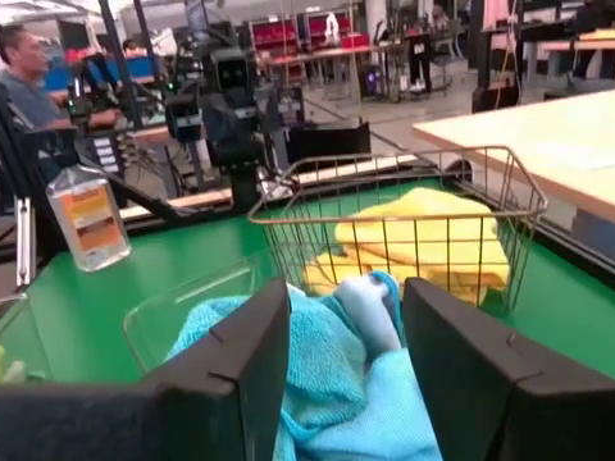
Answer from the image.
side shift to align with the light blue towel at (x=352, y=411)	Right 13 mm
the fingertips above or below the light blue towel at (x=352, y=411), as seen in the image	Above
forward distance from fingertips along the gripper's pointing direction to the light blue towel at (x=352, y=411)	90 mm
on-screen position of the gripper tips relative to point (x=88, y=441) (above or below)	Above
